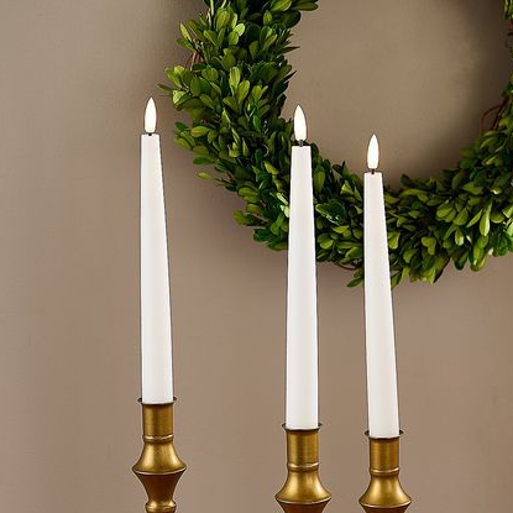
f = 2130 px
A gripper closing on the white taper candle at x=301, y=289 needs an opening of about 0.02 m.
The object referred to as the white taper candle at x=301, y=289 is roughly 0.23 m long.
